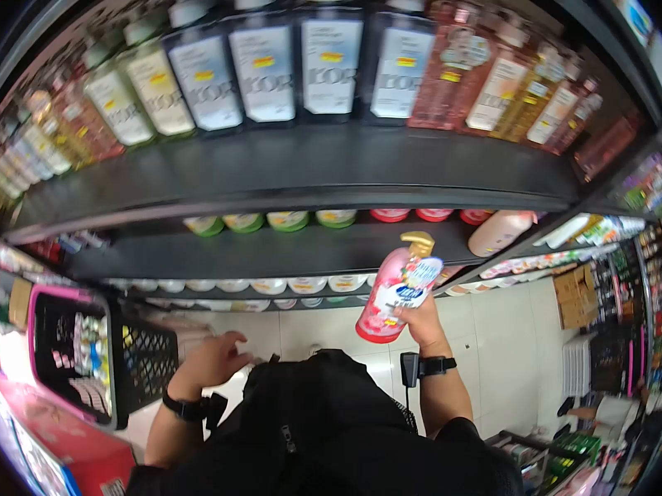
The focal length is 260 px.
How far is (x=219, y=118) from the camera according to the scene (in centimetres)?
27.4

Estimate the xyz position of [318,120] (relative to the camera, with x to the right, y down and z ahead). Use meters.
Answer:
(-0.017, -0.171, 0.312)

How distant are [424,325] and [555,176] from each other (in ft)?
1.343

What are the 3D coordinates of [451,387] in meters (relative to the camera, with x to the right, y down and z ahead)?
(0.217, 0.255, 0.374)

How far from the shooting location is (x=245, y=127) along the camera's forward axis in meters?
0.303

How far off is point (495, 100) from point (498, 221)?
12.23 inches

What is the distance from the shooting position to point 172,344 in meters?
0.758

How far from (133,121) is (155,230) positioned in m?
0.396

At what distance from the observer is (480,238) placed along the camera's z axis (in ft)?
1.846

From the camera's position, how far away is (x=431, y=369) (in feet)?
1.331

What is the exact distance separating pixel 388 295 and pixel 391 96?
31.2cm

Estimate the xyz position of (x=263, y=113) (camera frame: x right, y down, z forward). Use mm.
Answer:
(-86, -170, 281)

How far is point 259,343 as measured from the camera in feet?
4.008

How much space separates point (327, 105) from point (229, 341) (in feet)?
1.266

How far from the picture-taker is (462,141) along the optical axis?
13.08 inches

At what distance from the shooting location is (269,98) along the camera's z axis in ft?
0.854

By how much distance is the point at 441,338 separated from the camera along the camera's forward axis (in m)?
0.427
